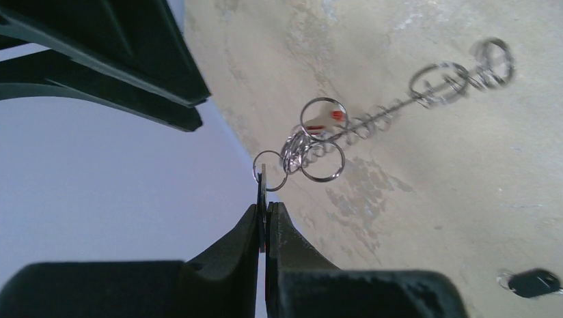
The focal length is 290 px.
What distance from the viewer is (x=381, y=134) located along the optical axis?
361 mm

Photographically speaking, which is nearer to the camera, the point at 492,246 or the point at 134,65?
the point at 134,65

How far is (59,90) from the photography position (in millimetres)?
166

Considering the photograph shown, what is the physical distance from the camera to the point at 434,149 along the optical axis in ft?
1.026

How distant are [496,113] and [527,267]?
6.36 inches

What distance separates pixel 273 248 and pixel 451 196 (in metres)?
0.298

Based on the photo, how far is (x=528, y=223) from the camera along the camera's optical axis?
26.8 cm

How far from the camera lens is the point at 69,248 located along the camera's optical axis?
1.770 ft

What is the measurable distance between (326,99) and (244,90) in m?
0.227

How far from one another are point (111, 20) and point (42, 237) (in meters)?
0.586

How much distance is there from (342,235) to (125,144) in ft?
1.687

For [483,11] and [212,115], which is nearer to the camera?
[483,11]

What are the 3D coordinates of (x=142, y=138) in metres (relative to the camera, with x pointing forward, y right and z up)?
(0.684, -0.324, 0.048)

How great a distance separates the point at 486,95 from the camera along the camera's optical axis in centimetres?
25.2

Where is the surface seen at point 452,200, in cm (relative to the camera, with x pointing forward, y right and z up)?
(32.1, 19.0, -4.7)

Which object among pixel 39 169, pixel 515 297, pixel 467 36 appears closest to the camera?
pixel 467 36

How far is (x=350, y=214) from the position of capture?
48.0cm

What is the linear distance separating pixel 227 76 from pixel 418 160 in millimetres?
433

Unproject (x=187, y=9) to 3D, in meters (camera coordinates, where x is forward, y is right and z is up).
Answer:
(0.637, -0.204, 0.326)

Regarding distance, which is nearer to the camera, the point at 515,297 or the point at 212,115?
the point at 515,297

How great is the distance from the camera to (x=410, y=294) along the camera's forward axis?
0.105ft

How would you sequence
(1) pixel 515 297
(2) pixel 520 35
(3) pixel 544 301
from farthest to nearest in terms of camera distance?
(1) pixel 515 297
(3) pixel 544 301
(2) pixel 520 35

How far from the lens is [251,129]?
63.3cm
